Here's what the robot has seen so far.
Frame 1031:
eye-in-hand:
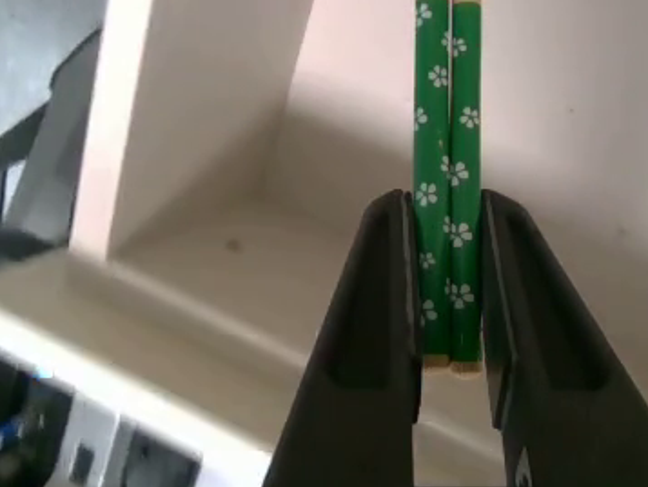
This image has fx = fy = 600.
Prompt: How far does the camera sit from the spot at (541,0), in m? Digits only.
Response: 0.283

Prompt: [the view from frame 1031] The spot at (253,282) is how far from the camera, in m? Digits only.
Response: 0.267

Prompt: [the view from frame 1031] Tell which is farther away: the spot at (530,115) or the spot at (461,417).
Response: spot at (530,115)

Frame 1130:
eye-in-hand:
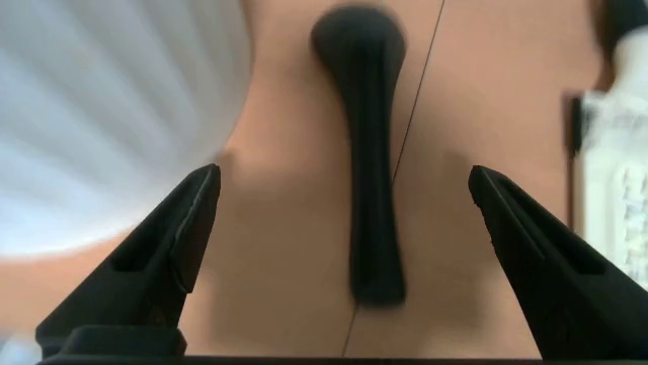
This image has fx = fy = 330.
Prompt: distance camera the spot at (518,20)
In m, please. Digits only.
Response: 0.183

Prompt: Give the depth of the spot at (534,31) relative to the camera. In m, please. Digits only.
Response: 0.181

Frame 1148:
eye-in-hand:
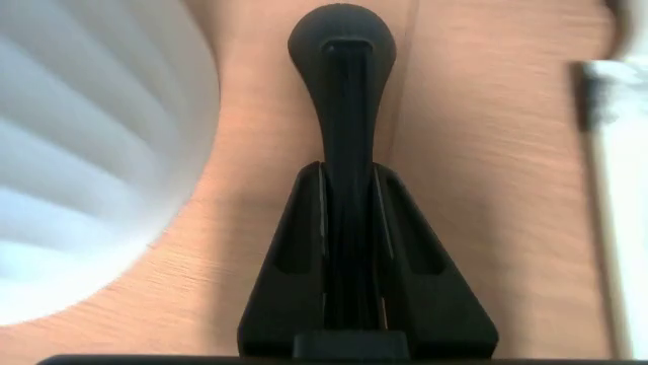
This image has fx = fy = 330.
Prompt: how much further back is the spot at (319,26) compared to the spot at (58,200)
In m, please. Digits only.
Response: 0.039

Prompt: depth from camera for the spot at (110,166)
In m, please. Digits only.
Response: 0.108

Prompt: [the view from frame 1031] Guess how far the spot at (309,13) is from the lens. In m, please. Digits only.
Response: 0.322

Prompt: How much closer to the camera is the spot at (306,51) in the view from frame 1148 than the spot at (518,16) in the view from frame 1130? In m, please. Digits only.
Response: 0.049

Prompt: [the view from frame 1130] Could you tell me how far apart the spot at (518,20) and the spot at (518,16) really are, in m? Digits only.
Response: 0.003

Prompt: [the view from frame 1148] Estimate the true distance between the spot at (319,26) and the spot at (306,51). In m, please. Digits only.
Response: 0.012

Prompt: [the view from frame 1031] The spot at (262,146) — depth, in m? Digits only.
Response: 0.336

